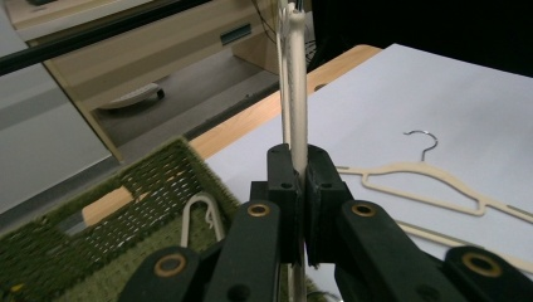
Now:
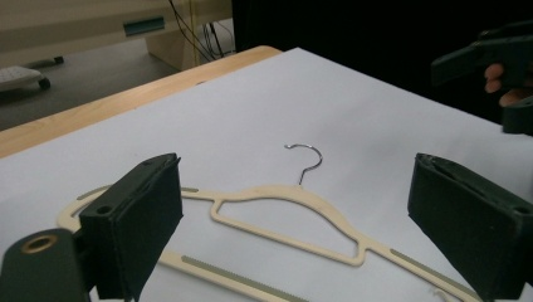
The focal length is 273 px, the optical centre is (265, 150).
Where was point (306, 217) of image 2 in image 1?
[433, 184]
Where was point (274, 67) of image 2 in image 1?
[378, 65]
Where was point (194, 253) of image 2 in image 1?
hidden
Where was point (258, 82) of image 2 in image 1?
[368, 81]
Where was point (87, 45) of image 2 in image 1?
[194, 59]
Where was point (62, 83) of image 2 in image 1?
[172, 91]
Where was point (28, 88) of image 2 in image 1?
[150, 99]
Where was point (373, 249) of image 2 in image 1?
[492, 205]
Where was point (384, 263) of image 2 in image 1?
[502, 214]
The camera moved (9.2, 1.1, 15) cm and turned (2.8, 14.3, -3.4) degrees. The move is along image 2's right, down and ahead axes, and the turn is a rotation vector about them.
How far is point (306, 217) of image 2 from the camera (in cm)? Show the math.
Same point in image 1: (433, 184)
Lens distortion: small
With the camera's turn undone = (433, 184) rotated by (-2.8, -14.3, 3.4) degrees = (349, 200)
Parallax in x = 349 - 306 = 43 px
Pixels from centre = 349 - 265 = 84 px
Depth = (focal length * move right - pixels from centre * move ahead) / parallax = (273 * 9.2 - 84 * 15) / 43 = (2511.6 - 1260) / 43 = 1251.6 / 43 = 29.1 cm
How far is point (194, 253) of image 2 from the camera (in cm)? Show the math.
Same point in image 1: hidden, so can't triangulate
Depth: about 24.3 cm
